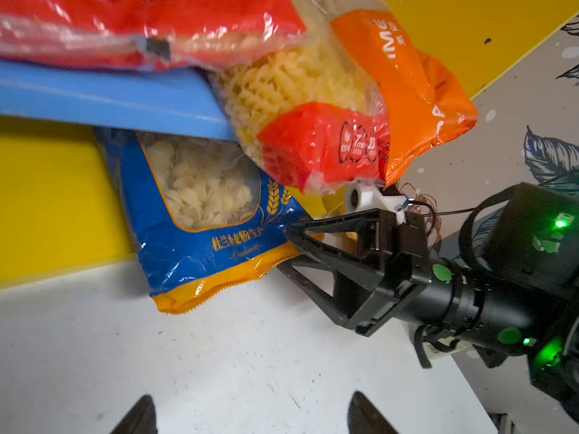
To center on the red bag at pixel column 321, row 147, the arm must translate right.
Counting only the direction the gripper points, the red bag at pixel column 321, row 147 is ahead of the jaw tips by 83 mm.
